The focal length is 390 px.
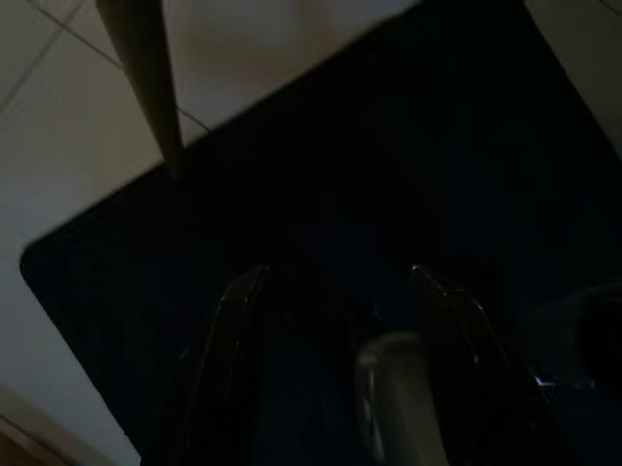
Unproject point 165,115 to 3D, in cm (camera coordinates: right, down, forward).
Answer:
(-16.0, -13.0, 42.6)

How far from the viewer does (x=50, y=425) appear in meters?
0.608

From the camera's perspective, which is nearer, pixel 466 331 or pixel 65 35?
pixel 466 331

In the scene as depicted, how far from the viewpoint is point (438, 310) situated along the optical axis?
0.299ft

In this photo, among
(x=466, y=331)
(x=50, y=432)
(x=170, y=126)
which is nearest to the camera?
(x=466, y=331)

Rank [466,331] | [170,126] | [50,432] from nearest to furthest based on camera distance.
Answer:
[466,331] → [170,126] → [50,432]

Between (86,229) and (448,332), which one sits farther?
(86,229)

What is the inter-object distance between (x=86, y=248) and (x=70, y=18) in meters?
0.390

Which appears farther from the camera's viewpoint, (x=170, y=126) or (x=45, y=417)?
(x=45, y=417)

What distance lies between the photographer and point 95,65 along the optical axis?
651mm

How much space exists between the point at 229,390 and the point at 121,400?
0.668m

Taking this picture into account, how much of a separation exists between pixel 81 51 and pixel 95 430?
625mm

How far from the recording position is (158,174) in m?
0.643

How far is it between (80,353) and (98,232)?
0.198 meters

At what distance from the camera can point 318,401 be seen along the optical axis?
63.5 centimetres

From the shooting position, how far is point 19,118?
647 mm

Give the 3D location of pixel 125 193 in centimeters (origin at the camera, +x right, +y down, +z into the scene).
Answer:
(-30.6, -6.5, 63.9)

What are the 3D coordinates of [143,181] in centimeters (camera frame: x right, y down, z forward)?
(-27.7, -8.6, 64.1)

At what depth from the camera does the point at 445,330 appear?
85mm

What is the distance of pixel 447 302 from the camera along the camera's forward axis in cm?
8.7

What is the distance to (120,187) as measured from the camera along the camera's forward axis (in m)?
0.642

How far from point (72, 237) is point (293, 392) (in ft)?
1.456

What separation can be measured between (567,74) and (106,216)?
32.98 inches
